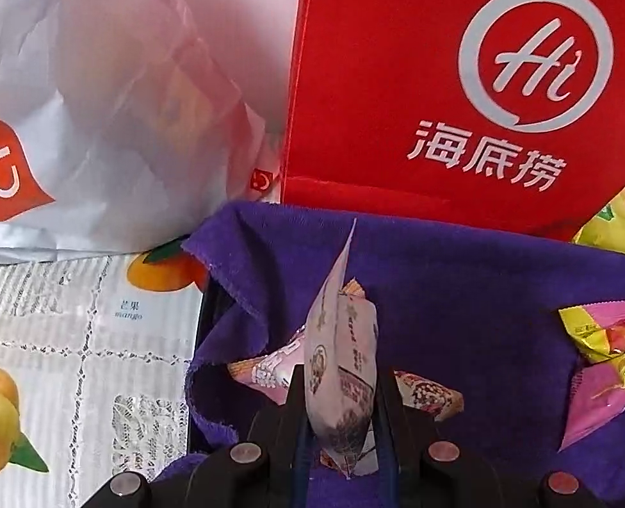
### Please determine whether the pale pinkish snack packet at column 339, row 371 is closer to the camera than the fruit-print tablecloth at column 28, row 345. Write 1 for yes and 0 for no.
1

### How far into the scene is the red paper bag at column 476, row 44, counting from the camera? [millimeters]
Approximately 148 millimeters.

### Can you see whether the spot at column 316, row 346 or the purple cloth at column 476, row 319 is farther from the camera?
The purple cloth at column 476, row 319.

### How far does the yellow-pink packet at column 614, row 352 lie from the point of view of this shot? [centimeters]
Approximately 18 centimeters.

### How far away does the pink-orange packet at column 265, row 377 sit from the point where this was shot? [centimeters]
Approximately 17 centimeters.

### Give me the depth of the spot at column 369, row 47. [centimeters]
Approximately 16 centimeters.

